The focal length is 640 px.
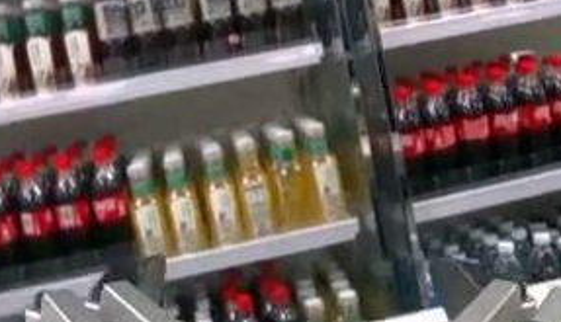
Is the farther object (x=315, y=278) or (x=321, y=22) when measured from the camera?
(x=315, y=278)

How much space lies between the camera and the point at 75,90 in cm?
121.2

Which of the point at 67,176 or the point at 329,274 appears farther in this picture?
the point at 329,274

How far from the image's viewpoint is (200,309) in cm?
139.6

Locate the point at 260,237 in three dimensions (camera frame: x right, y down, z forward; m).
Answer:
(-0.041, 0.150, 1.300)

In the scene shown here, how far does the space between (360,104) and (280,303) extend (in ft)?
1.417

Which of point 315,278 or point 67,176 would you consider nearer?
point 67,176

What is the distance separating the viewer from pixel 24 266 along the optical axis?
124.7 centimetres

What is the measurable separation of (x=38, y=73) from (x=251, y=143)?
0.440 metres

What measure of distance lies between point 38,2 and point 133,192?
41.6 centimetres

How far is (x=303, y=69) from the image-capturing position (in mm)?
1495

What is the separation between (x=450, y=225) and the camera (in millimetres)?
1561

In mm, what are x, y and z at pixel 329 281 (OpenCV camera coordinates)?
(106, 266, 1455)

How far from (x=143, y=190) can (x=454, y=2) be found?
758 mm

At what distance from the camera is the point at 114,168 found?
1265 millimetres

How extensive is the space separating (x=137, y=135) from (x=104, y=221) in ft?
1.094

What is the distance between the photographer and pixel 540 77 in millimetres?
1391

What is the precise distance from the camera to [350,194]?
1.302 metres

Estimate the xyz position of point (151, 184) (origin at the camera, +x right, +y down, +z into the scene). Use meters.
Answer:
(-0.256, 0.045, 1.271)

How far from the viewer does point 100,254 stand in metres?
1.268

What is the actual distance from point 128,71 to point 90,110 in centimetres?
26.9
